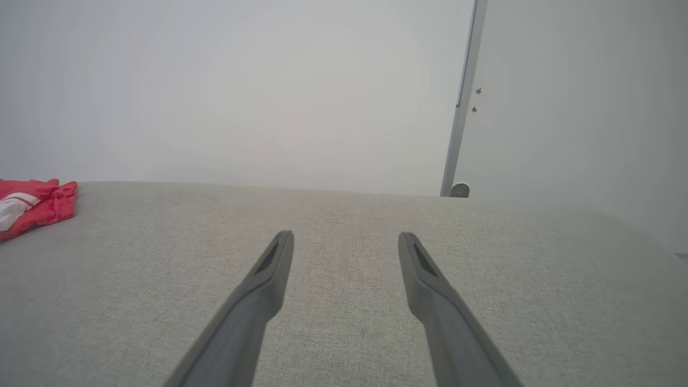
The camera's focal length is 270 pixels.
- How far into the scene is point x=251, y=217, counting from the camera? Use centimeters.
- 36.0 centimeters
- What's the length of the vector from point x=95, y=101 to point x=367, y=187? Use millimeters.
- 671 millimeters
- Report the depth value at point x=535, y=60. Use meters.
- 0.494 meters
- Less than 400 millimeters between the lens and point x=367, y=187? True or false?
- False
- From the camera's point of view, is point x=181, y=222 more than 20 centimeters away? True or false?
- True
